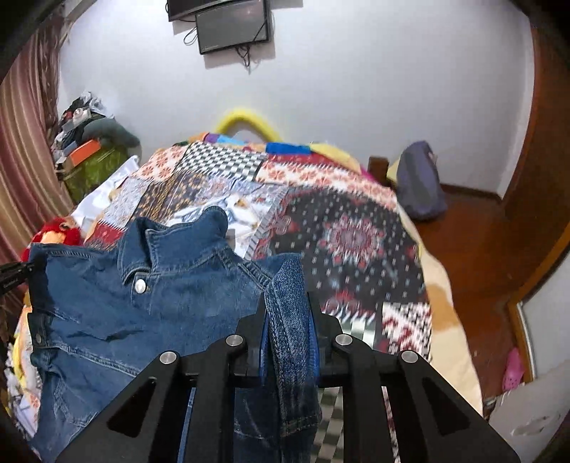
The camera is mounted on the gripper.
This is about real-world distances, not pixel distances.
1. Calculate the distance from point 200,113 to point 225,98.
0.203 metres.
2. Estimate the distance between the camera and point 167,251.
0.207 metres.
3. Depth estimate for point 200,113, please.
1.153 metres.
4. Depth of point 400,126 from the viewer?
1.085 metres.
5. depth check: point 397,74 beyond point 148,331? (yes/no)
Yes.
